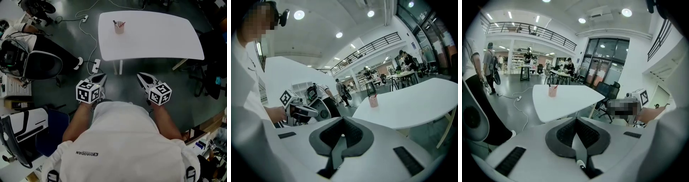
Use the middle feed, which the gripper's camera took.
The range from the camera to the holder near <373, 101> is 0.48 m.
The distance between the lens and point <387, 80> is 1.85 m.
From where the picture was taken, point <346, 80> is about 5.95 m away.
In camera coordinates, point <362, 51> has a depth of 4.03 m.
